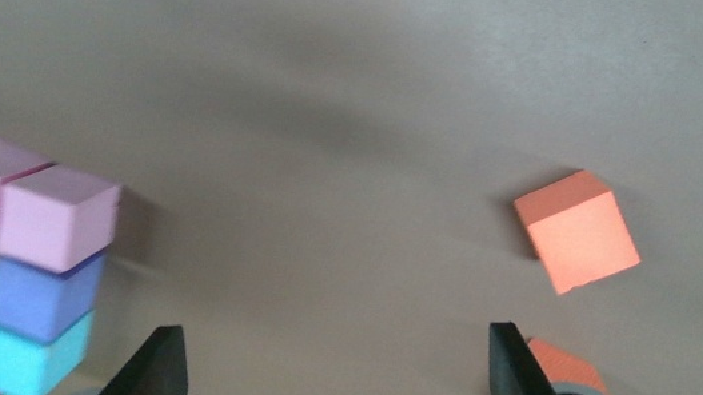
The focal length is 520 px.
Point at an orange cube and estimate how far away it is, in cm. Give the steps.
Position in the image: (572, 218)
Edge pixels: (556, 183), (598, 278)
Apparent size = √((598 − 556)² + (278 − 183)²) = 104 px
True size ≈ 7.8 cm
Depth = focal length × true size ÷ apparent size = 520 × 7.8 ÷ 104 = 39.0 cm
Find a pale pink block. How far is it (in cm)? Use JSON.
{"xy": [59, 211], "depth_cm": 39.6}
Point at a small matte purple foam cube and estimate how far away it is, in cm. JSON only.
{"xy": [36, 302], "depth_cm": 42.2}
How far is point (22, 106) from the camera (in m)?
0.451
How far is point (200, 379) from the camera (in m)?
0.493
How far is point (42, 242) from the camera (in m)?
0.404
